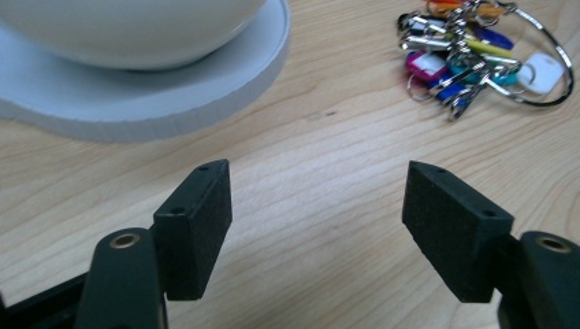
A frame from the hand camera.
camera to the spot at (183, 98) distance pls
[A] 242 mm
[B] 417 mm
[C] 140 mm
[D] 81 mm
C
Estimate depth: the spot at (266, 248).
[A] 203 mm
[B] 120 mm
B
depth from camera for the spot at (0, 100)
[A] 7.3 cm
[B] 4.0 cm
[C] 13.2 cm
C
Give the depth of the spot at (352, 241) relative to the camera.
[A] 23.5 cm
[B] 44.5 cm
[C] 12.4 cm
C
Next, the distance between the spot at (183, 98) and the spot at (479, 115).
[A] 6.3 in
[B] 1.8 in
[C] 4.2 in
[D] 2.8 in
A
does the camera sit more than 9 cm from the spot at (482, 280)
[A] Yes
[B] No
B
